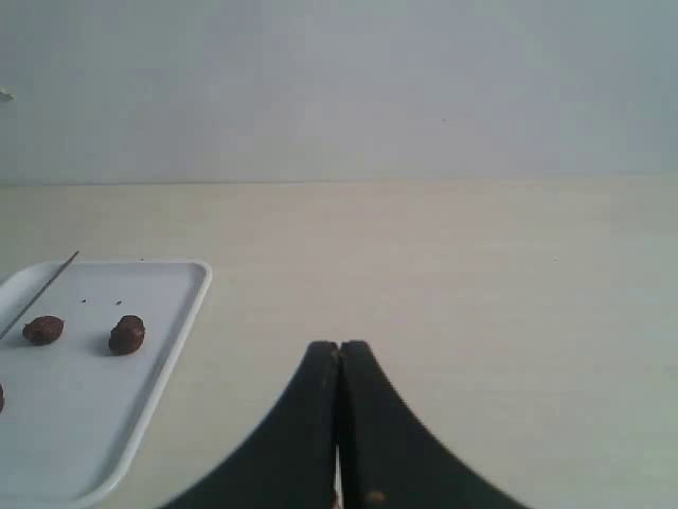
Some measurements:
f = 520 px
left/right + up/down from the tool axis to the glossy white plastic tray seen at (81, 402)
left: 178 millimetres and down: 169 millimetres
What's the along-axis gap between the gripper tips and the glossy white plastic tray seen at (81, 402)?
about 208 millimetres
